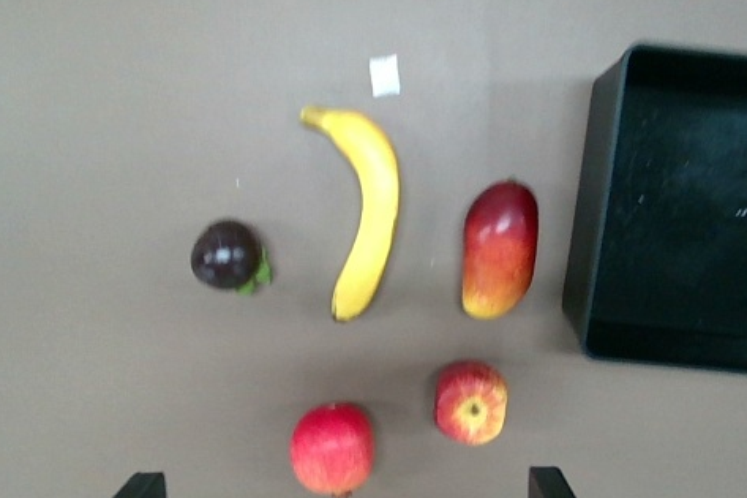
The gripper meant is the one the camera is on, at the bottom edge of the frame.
Input: After a 60 cm push forward along its pointing axis, is the end effector still shy of the banana? (Y/N)
Output: N
Input: How far does the small pale tag sit from the gripper fingertips (centimeters)? Leave out the unit.
Output: 43.2
Input: Using the camera on the wrist, should the hand be nudged up or down to point right at the banana?
Output: up
